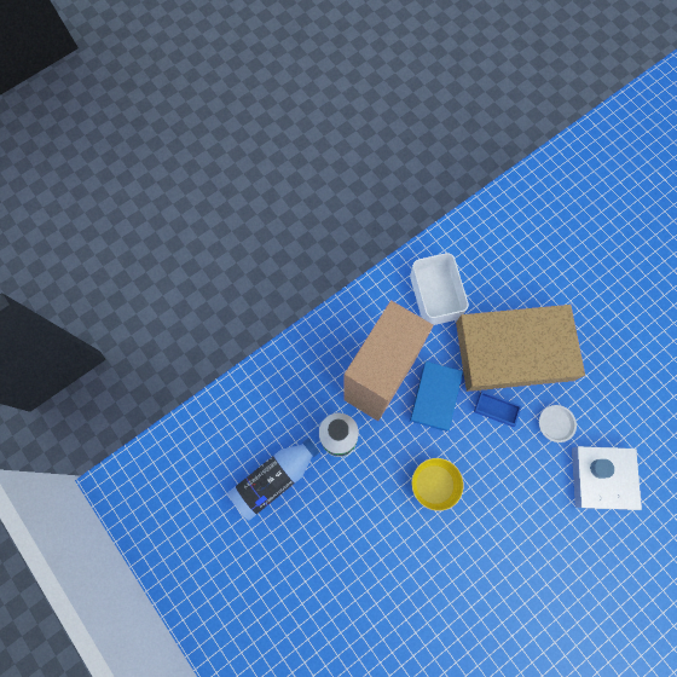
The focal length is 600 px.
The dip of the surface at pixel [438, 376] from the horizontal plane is 0°.
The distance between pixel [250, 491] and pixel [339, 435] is 17.8 centimetres.
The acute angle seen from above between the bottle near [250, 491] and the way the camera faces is 53°.
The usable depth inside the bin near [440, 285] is 4.7 centimetres.
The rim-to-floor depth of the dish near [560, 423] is 0.8 centimetres.
